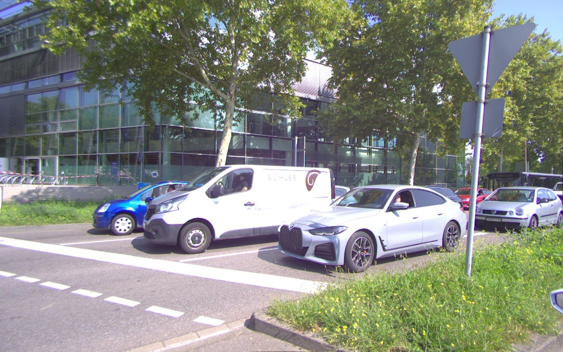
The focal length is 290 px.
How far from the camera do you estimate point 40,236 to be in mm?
7528

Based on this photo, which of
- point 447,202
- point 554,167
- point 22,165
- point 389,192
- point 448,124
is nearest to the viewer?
point 389,192

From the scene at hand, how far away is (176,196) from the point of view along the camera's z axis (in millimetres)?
6064

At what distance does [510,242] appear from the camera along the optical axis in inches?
213

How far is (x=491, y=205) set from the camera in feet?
30.7

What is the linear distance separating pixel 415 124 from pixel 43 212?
22.0 meters

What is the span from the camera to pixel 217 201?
6351mm

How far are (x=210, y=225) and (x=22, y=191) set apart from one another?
61.0ft

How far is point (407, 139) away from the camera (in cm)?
2591

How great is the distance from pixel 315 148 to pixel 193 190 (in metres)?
31.8

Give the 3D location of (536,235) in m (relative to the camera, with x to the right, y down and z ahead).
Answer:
(5.21, 1.13, 5.95)

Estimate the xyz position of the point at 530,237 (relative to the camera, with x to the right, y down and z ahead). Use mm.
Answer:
(5433, 1255, 6358)

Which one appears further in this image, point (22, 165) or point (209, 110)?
point (22, 165)

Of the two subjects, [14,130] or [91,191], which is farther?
[14,130]

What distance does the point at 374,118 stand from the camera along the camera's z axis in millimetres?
24157

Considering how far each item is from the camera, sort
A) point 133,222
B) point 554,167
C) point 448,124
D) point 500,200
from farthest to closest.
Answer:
point 554,167
point 448,124
point 500,200
point 133,222

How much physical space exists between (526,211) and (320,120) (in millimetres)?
13514

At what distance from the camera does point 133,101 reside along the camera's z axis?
15.1 metres

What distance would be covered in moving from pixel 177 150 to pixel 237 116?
692 centimetres

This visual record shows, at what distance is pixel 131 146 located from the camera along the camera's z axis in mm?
43259

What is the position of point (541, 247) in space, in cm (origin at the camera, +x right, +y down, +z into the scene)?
(452, 117, 506)

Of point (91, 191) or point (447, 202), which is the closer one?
point (447, 202)

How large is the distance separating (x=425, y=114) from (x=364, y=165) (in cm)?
2494
